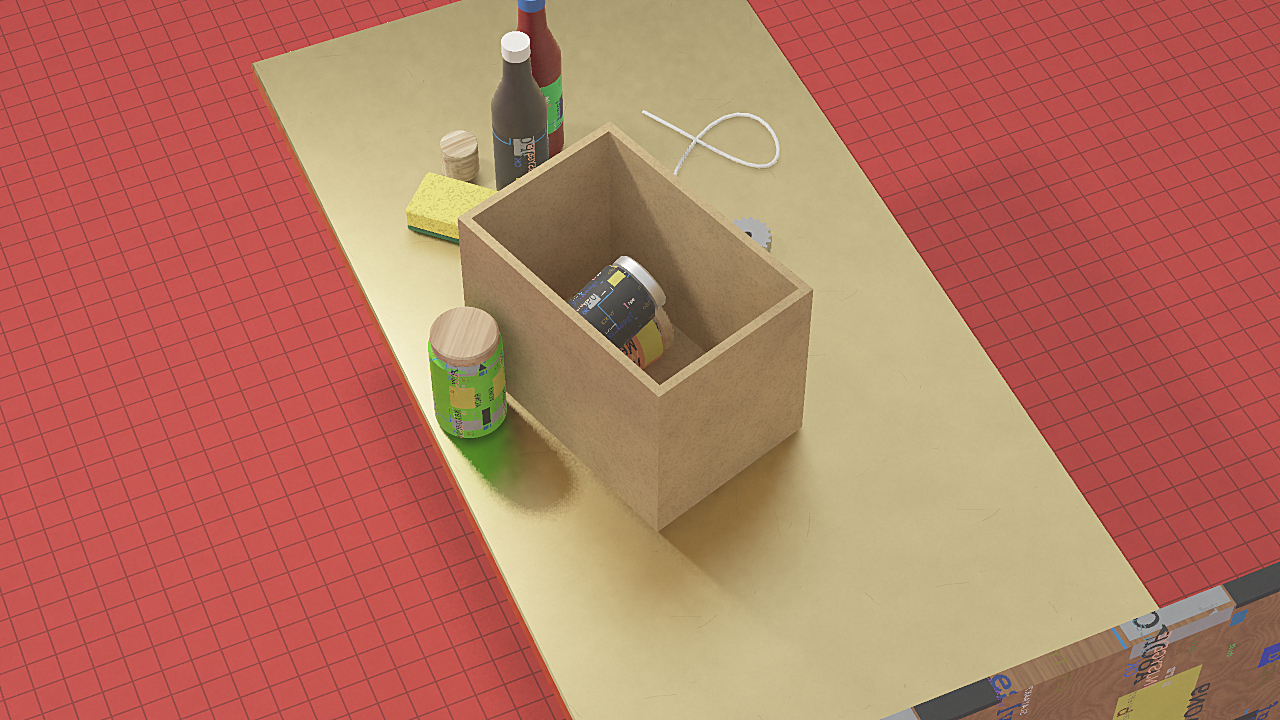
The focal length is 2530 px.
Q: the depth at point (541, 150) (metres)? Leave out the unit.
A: 2.75
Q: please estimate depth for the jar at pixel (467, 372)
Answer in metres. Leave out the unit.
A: 2.52
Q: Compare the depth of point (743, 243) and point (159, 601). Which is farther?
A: point (159, 601)
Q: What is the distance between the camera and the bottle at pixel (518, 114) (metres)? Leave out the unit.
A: 2.69
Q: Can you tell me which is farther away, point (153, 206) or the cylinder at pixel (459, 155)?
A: point (153, 206)
